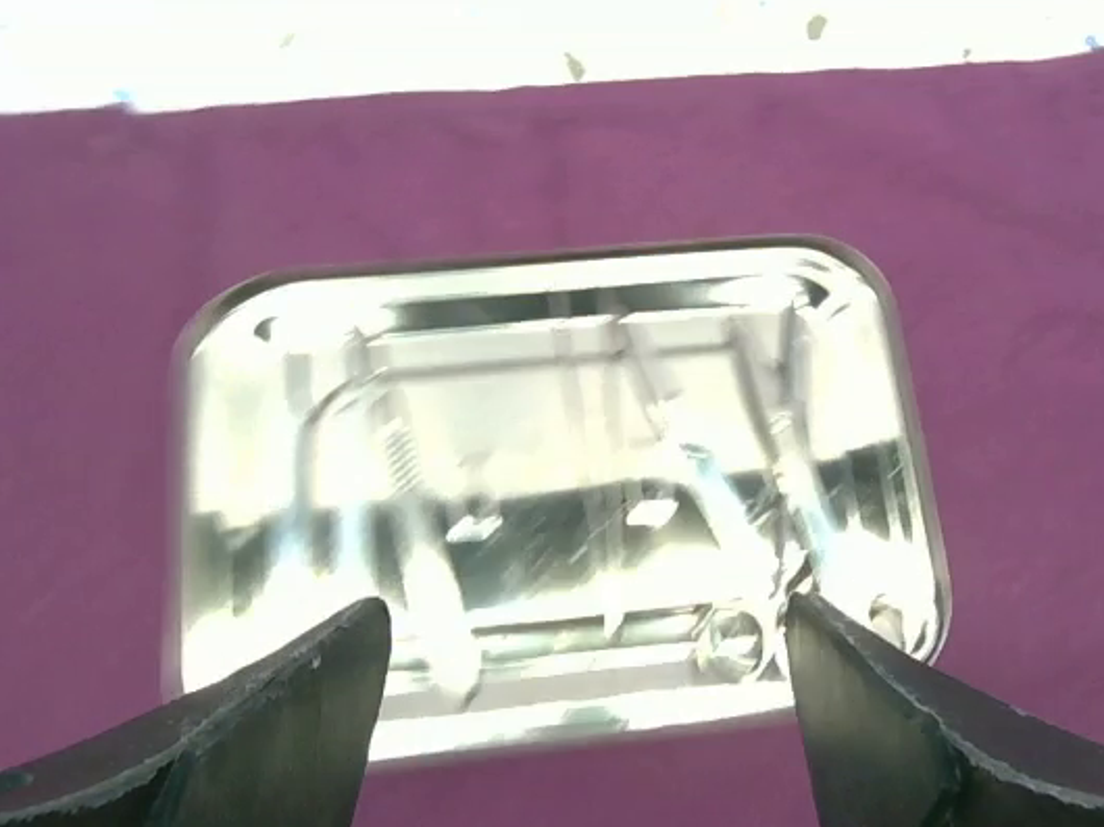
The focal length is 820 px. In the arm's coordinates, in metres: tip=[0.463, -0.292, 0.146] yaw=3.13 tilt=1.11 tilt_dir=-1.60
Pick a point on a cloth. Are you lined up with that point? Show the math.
Cloth: pixel (1067, 217)
Going straight down, the gripper lands at: (589, 647)
Gap right in the picture ≈ 0.182 m
Gap up in the picture ≈ 0.162 m
Picture right, in the arm's axes = (cos(yaw), sin(yaw)) = (cos(3.13), sin(3.13)) = (-1.000, 0.012)
Picture up, in the arm's axes = (-sin(yaw), cos(yaw)) = (-0.012, -1.000)
Move = gap right × picture right + gap up × picture up = 0.182 × (-1.000, 0.012) + 0.162 × (-0.012, -1.000) = (-0.184, -0.160) m
Target = tip + move = (0.463, -0.292) + (-0.184, -0.160) = (0.279, -0.452) m
Length of the move = √((-0.184)² + (-0.160)²) = 0.244 m
Lined up (within 0.02 m)? 0.244 ≥ 0.02, so no
